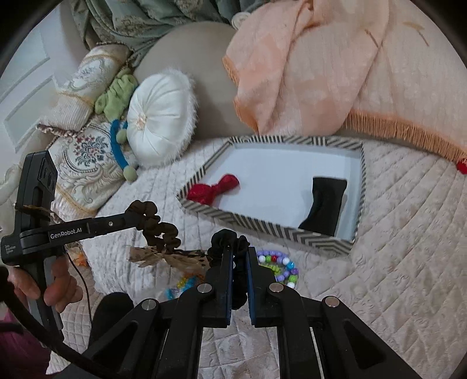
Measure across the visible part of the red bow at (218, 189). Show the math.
Real size ≈ 10.8 cm
Opposite edges: (187, 199), (239, 183)
Apparent size = √((239 - 187)² + (199 - 183)²) = 54 px
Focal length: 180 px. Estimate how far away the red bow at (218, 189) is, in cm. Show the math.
Depth = focal length · real size / apparent size = 180 · 10.8 / 54 = 36.0 cm
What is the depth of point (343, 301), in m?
0.16
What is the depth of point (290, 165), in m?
0.35
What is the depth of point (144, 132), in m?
0.56
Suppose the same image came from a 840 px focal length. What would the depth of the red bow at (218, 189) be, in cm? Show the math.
Depth = focal length · real size / apparent size = 840 · 10.8 / 54 = 168.0 cm
